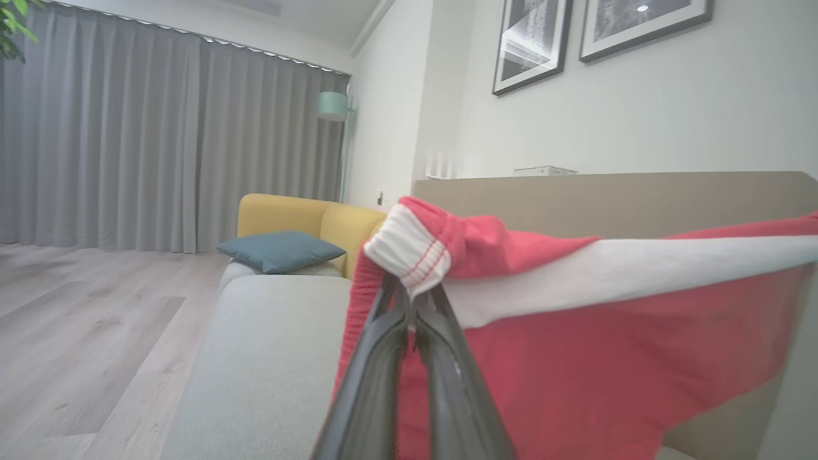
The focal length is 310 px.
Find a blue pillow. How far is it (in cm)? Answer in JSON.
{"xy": [285, 251], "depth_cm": 151.9}
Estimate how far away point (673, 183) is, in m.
0.67
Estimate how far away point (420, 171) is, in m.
1.85
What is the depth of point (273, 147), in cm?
325.9
